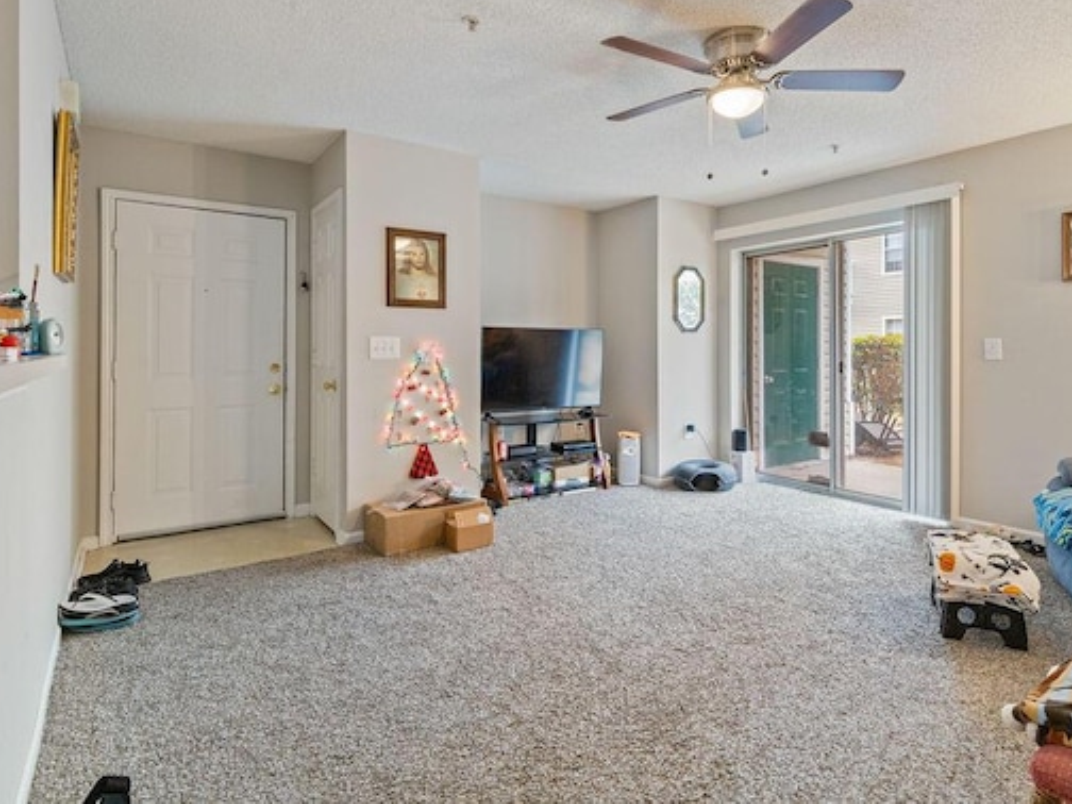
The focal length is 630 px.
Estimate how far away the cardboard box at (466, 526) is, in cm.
359.8
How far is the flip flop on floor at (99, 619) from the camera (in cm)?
250.8
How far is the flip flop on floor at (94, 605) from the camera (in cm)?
256.8
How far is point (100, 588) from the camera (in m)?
2.827
